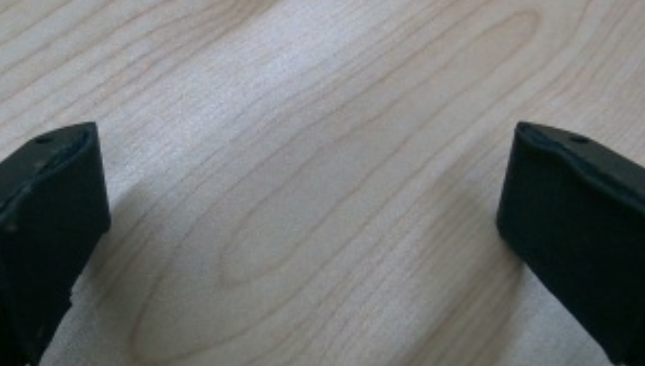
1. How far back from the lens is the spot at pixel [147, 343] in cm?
The depth of the spot at pixel [147, 343] is 9.4cm.
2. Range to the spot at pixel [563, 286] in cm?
The spot at pixel [563, 286] is at a depth of 8.6cm.
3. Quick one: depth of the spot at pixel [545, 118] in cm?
The camera is separated from the spot at pixel [545, 118] by 12.1cm.
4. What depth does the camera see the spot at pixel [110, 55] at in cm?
The distance from the camera to the spot at pixel [110, 55] is 11.0cm.
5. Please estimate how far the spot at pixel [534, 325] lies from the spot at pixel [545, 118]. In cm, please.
Taking depth into account, the spot at pixel [534, 325] and the spot at pixel [545, 118] are 5.0cm apart.
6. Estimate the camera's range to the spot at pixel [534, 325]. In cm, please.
The camera depth at the spot at pixel [534, 325] is 10.4cm.
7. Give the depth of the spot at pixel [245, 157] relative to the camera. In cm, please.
The spot at pixel [245, 157] sits 10.6cm from the camera.
